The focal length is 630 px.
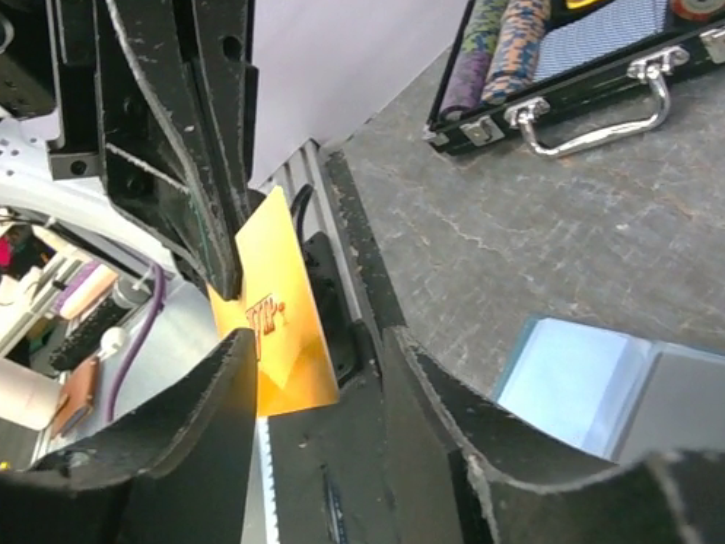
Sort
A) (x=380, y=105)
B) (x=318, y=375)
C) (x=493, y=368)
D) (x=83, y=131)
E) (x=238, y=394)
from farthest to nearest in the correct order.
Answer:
(x=380, y=105), (x=493, y=368), (x=83, y=131), (x=318, y=375), (x=238, y=394)

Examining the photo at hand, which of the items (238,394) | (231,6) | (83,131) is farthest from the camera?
(83,131)

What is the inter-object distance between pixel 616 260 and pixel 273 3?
493 mm

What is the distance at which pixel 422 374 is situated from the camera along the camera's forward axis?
10.9cm

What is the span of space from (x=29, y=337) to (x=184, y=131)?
4.322ft

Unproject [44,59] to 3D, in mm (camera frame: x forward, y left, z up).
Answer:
(303, 159, 106)

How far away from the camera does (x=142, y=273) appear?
2.832 feet

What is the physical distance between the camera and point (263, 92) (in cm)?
75.5

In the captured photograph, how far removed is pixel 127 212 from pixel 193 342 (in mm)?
518

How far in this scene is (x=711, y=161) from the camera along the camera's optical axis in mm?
380

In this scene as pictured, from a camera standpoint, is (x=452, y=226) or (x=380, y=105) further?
(x=380, y=105)

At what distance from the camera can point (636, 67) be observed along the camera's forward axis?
413 millimetres

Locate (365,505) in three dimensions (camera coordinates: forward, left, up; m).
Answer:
(0.411, -0.001, -0.152)

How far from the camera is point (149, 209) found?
0.747 feet

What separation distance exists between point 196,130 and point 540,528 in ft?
0.566

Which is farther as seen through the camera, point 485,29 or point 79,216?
point 485,29

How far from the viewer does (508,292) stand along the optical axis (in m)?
0.433

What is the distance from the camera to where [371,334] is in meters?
0.510

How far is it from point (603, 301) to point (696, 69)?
0.165 meters

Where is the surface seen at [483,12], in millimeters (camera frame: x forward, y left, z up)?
(577, -109, 236)

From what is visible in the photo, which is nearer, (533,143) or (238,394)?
(238,394)

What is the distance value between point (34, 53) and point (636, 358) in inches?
13.40

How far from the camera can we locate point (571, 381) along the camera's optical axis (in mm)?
350
